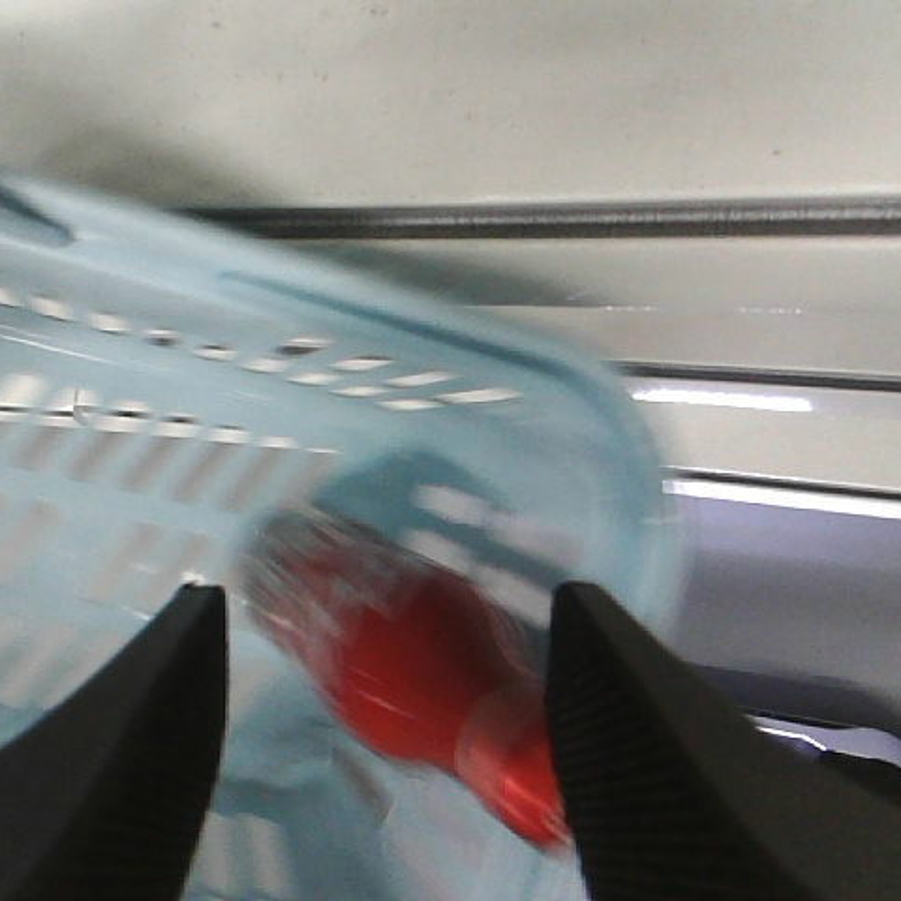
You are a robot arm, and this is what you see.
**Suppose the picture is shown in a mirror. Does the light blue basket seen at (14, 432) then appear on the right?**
Yes.

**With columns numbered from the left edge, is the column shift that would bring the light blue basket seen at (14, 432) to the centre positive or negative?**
Positive.

